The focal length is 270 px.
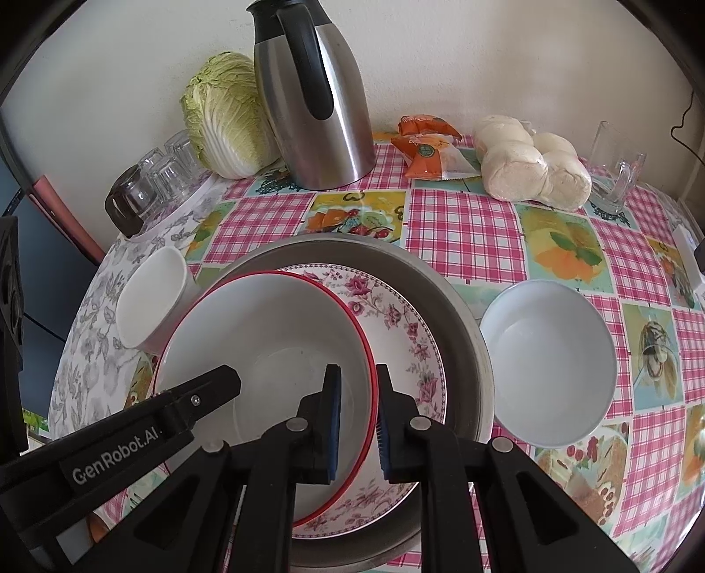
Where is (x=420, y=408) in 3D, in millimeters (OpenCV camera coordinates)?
(40, 61, 144)

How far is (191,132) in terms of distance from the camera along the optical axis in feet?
0.906

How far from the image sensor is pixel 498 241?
0.238m

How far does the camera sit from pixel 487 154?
23.9cm

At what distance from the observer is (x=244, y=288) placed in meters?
0.132

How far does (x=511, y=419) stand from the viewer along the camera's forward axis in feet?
0.455

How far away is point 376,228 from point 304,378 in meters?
0.182

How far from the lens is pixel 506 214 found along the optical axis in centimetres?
25.2

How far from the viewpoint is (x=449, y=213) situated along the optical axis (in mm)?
265

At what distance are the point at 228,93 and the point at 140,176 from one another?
0.928ft

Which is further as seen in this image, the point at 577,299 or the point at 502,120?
the point at 502,120

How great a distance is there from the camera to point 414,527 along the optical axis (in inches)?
3.84

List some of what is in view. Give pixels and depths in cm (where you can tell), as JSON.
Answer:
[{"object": "clear glass mug", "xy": [616, 181]}, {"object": "desk", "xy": [462, 221], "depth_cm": 25.8}, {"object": "red-rimmed white bowl", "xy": [273, 326], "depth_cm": 15.1}, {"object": "steel basin", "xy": [458, 318], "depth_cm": 14.8}, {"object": "stainless thermos jug", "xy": [317, 102], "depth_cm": 19.1}, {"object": "floral-rimmed plate", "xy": [396, 318], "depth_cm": 16.9}]

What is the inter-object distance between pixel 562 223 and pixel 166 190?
1.938ft

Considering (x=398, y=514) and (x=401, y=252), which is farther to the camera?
(x=401, y=252)

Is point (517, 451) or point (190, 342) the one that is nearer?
point (517, 451)

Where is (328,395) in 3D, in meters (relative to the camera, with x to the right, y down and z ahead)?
(-0.008, 0.033, 0.093)

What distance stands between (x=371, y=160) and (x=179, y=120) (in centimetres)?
48.0
